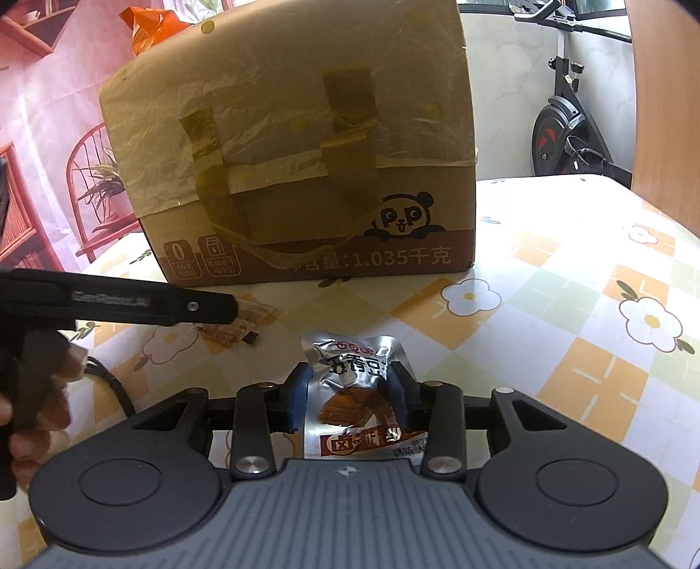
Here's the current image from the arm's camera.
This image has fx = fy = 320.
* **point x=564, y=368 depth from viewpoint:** 0.143 metres
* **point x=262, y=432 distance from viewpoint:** 0.068 metres
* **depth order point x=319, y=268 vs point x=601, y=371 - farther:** point x=319, y=268
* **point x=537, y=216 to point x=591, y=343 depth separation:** 0.131 metres
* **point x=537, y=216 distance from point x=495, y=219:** 0.047 metres
